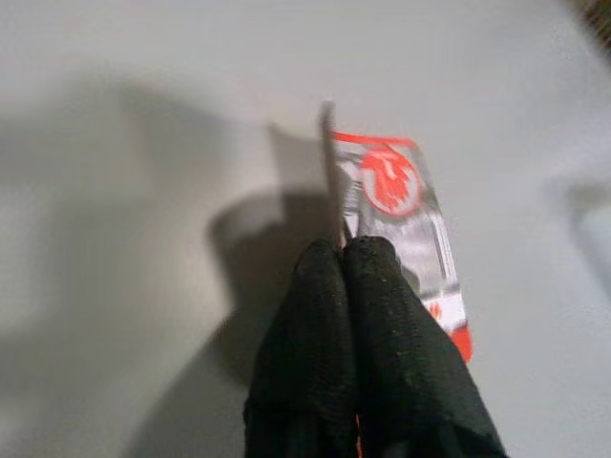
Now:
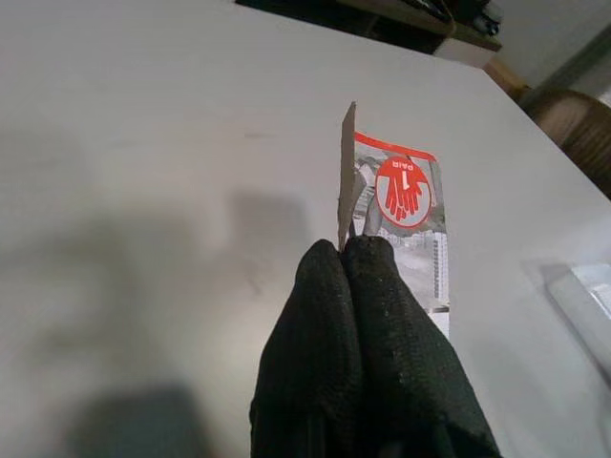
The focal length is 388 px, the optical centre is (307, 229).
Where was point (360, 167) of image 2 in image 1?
moved
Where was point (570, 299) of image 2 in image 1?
out of view
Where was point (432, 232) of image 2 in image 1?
moved
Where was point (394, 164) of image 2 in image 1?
moved
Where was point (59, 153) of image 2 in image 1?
out of view
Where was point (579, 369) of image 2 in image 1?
out of view
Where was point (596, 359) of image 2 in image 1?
out of view
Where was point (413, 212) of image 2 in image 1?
moved
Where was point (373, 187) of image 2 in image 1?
moved
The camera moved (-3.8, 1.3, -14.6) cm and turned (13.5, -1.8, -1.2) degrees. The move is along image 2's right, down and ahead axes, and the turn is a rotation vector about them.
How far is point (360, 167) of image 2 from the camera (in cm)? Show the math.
Same point in image 1: it moved, so can't triangulate
Estimated depth ≈ 14.3 cm
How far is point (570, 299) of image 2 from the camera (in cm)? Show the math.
Same point in image 1: out of view, so can't triangulate
Estimated depth ≈ 35.7 cm
